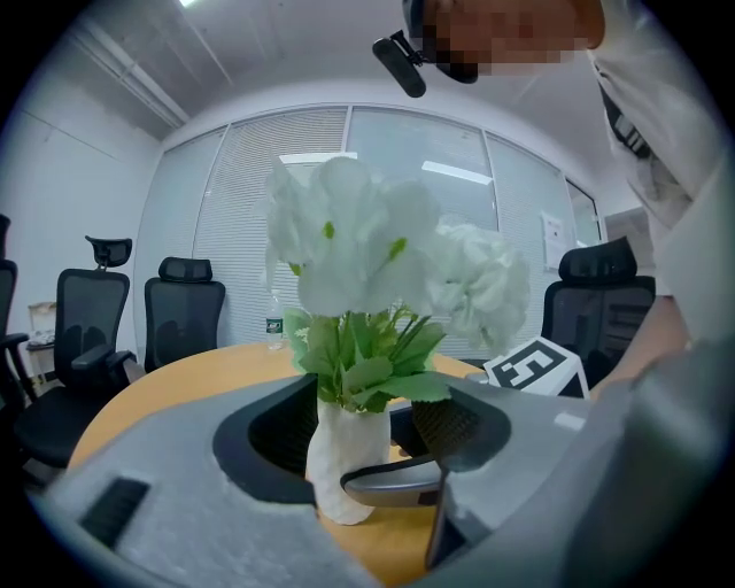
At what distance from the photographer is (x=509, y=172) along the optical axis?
1.031m

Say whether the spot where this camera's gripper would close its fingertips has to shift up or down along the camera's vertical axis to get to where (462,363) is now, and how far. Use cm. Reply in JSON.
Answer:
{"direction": "down", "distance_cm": 22.3}

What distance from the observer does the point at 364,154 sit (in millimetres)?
986

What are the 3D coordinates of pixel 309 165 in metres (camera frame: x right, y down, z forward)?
(-0.396, -0.833, 0.976)

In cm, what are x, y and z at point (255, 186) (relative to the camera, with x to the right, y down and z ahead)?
(-78.3, -72.0, 96.5)

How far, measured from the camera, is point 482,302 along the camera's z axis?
7.2cm

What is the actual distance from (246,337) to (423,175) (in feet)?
5.191

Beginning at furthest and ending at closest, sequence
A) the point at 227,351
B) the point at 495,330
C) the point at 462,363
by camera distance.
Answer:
the point at 462,363
the point at 227,351
the point at 495,330

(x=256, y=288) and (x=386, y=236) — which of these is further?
(x=256, y=288)

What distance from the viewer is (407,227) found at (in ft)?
0.248

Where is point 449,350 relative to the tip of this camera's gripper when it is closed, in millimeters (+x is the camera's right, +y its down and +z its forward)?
(493, 322, 881)

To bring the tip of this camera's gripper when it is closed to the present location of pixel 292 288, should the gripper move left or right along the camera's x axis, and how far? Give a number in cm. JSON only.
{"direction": "left", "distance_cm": 46.4}

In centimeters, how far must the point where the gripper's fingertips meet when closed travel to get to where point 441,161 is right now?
141.1

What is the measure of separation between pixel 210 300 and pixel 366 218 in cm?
125.3

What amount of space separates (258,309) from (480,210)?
1.606 metres

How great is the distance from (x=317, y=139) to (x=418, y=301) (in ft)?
4.796

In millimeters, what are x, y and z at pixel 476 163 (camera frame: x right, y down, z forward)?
(809, -964, 1015)

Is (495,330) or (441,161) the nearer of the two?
(495,330)

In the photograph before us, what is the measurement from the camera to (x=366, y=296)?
0.077 metres

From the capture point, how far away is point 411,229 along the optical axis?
76mm

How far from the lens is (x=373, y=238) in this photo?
7.5 cm

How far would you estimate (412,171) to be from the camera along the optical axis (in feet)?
3.270

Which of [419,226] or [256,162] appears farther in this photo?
[256,162]

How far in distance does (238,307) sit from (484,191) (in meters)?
1.875

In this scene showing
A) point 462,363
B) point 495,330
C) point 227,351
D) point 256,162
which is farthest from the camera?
point 256,162

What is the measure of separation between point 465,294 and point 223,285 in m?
1.313

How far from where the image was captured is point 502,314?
2.81 inches
